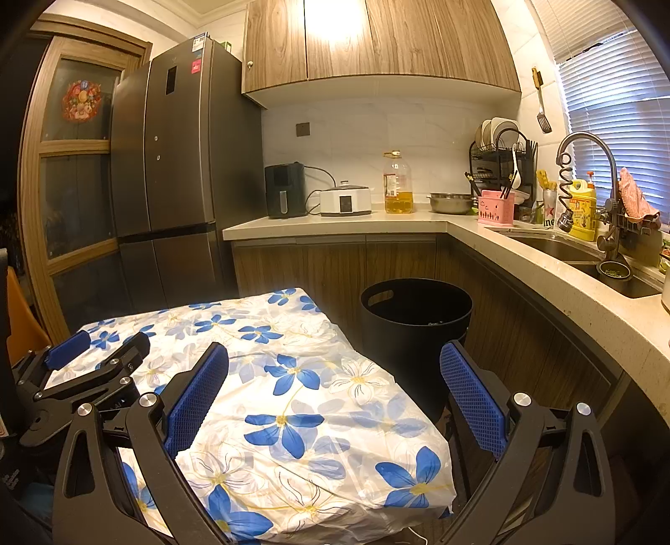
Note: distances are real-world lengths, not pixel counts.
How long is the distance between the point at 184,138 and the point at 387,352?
3.644 feet

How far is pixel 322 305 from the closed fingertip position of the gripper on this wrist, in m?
1.04

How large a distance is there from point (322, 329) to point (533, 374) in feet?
1.50

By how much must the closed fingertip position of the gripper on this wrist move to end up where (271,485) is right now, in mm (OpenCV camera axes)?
(-71, 205, 89)

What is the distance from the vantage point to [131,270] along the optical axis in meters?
1.12

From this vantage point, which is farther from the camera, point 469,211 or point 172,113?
point 469,211

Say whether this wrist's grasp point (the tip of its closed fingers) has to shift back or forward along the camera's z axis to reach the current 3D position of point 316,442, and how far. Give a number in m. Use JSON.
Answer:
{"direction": "forward", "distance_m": 0.141}

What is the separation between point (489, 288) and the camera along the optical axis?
61.8cm

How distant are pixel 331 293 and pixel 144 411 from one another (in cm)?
107.7

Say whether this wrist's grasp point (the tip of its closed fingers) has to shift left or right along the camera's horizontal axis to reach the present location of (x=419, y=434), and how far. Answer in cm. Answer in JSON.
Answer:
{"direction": "right", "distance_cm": 10.8}

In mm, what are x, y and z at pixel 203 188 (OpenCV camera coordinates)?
(-535, -357, 935)

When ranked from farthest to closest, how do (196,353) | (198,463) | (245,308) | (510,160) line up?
(510,160)
(245,308)
(196,353)
(198,463)

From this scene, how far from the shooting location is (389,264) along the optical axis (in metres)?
1.06

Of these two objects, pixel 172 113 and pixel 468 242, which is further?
pixel 172 113

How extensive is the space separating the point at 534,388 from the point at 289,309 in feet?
1.96

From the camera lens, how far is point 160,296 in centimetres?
112.8

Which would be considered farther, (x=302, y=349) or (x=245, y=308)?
(x=245, y=308)

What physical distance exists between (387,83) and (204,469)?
158.7 cm

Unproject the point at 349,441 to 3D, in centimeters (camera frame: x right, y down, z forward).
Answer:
(2.0, 20.4, 26.9)

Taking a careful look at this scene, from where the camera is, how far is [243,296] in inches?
47.53

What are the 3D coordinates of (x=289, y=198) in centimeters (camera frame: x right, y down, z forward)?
(-23.3, -39.9, 132.2)

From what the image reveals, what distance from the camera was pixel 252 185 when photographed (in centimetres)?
137.8

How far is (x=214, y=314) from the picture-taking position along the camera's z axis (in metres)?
0.61

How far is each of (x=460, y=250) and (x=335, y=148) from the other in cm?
100.1

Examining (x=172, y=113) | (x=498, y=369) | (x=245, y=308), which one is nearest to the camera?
(x=498, y=369)

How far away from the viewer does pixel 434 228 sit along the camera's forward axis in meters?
0.97

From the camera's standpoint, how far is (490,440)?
0.207 feet
